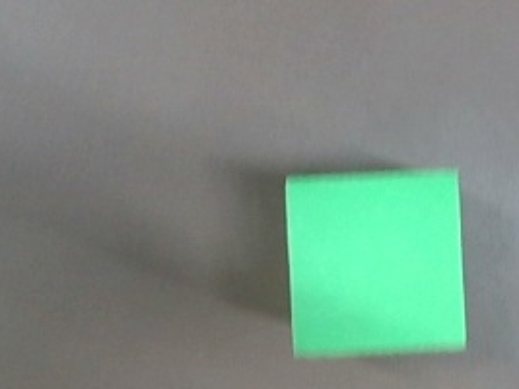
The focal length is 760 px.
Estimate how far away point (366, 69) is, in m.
0.322
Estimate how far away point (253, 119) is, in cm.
31.9
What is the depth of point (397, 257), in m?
0.262
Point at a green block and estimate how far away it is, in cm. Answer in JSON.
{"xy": [374, 247], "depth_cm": 26.2}
